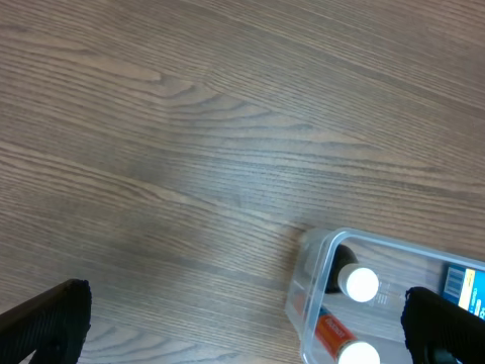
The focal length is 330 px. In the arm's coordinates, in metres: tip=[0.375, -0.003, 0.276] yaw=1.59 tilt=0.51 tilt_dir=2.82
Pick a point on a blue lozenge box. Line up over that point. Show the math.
Blue lozenge box: at (483, 292)
Spot straight below the gripper: (198, 218)
Gap right in the picture ≈ 0.338 m
Gap up in the picture ≈ -0.088 m
Picture right, in the arm's axes = (cos(yaw), sin(yaw)) = (cos(1.59), sin(1.59)) = (-0.019, 1.000)
Picture up, in the arm's axes = (-sin(yaw), cos(yaw)) = (-1.000, -0.019)
Move = gap right × picture right + gap up × picture up = 0.338 × (-0.019, 1.000) + (-0.088) × (-1.000, -0.019) = (0.082, 0.340) m
Target = tip + move = (0.375, -0.003) + (0.082, 0.340) = (0.457, 0.337) m
Distance to move = √(0.082² + 0.340²) = 0.350 m
Lined up already (within 0.02 m)? 0.350 ≥ 0.02, so no
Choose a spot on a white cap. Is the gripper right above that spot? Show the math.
White cap: at (358, 279)
Spot straight below the gripper: (198, 218)
Gap right in the picture ≈ 0.130 m
Gap up in the picture ≈ -0.044 m
Picture right, in the arm's axes = (cos(yaw), sin(yaw)) = (cos(1.59), sin(1.59)) = (-0.019, 1.000)
Picture up, in the arm's axes = (-sin(yaw), cos(yaw)) = (-1.000, -0.019)
Move = gap right × picture right + gap up × picture up = 0.130 × (-0.019, 1.000) + (-0.044) × (-1.000, -0.019) = (0.042, 0.131) m
Target = tip + move = (0.375, -0.003) + (0.042, 0.131) = (0.417, 0.128) m
Distance to move = √(0.042² + 0.131²) = 0.138 m
Lined up (within 0.02 m)? 0.138 ≥ 0.02, so no
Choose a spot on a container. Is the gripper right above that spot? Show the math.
Container: at (407, 264)
Spot straight below the gripper: (198, 218)
Gap right in the picture ≈ 0.265 m
Gap up in the picture ≈ -0.060 m
Picture right, in the arm's axes = (cos(yaw), sin(yaw)) = (cos(1.59), sin(1.59)) = (-0.019, 1.000)
Picture up, in the arm's axes = (-sin(yaw), cos(yaw)) = (-1.000, -0.019)
Move = gap right × picture right + gap up × picture up = 0.265 × (-0.019, 1.000) + (-0.060) × (-1.000, -0.019) = (0.055, 0.266) m
Target = tip + move = (0.375, -0.003) + (0.055, 0.266) = (0.430, 0.263) m
Distance to move = √(0.055² + 0.266²) = 0.272 m
Lined up (within 0.02 m)? 0.272 ≥ 0.02, so no
